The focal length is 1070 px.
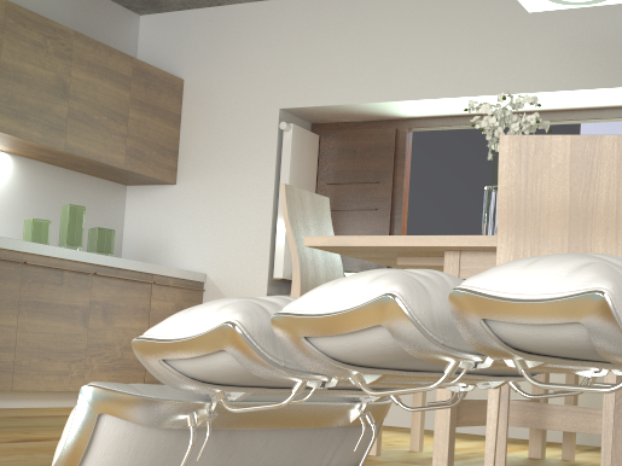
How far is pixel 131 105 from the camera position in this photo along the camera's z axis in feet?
20.4

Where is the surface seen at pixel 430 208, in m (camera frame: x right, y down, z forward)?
(0.70, -0.14, 6.27)

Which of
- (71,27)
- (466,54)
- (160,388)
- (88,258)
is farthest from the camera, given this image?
(71,27)

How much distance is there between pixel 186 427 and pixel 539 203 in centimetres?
218

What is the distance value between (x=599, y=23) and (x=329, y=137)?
5.86 ft

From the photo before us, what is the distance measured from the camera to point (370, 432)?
1.40 m

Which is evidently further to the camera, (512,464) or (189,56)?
(189,56)

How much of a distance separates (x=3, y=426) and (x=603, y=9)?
3.57m

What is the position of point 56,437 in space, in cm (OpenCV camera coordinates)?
(-89, 72, 370)

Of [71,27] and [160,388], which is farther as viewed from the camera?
[71,27]

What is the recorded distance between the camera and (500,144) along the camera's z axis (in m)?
3.11

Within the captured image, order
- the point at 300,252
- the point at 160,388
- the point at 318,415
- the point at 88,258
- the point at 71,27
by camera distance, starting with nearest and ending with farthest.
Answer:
the point at 160,388, the point at 318,415, the point at 300,252, the point at 88,258, the point at 71,27

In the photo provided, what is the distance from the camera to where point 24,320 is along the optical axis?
200 inches

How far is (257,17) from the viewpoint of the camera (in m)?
6.49

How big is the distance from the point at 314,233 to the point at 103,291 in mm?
1692

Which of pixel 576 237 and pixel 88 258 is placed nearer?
pixel 576 237

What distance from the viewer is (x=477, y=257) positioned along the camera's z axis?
11.4 feet

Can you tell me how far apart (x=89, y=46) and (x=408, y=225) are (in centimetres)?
208

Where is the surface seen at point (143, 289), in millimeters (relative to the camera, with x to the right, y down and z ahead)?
(-928, 311, 5896)

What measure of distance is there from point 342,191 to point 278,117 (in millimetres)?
591

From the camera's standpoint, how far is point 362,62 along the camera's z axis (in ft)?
20.1

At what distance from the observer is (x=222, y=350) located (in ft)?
3.09

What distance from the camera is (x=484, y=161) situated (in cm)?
615
